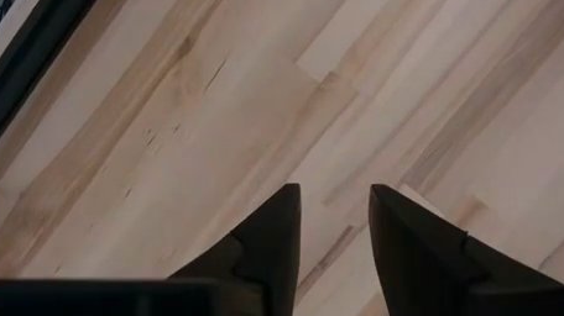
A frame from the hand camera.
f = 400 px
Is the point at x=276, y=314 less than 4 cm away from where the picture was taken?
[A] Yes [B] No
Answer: B
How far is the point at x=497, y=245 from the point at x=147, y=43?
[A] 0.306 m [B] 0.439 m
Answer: A
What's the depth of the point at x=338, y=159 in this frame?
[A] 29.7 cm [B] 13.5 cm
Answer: A
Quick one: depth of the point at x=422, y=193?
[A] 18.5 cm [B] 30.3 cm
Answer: B
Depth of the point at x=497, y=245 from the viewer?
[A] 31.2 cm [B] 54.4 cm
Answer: A
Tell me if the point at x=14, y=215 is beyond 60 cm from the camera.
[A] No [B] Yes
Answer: A
